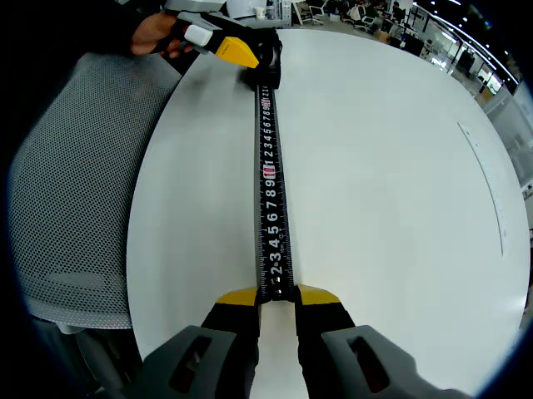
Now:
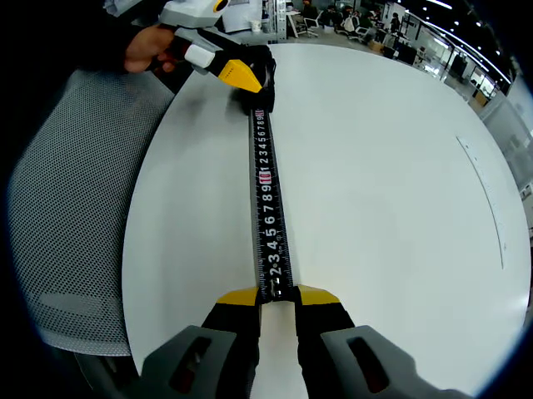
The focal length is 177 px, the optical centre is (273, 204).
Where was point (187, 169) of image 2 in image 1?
[194, 144]
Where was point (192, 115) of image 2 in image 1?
[199, 95]
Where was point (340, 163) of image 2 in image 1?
[341, 141]
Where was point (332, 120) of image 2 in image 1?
[336, 102]
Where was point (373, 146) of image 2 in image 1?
[374, 128]
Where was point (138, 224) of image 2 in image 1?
[144, 197]
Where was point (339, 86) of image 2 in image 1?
[344, 71]
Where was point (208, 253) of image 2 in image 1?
[212, 221]
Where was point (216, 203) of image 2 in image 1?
[222, 175]
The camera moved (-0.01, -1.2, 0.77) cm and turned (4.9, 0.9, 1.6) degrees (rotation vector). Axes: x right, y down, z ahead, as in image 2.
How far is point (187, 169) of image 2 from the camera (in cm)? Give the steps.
In image 1: (194, 144)
Lens distortion: too large to triangulate
Estimated depth: about 18.0 cm
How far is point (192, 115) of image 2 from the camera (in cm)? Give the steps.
In image 1: (199, 95)
Lens distortion: too large to triangulate
Estimated depth: about 22.6 cm
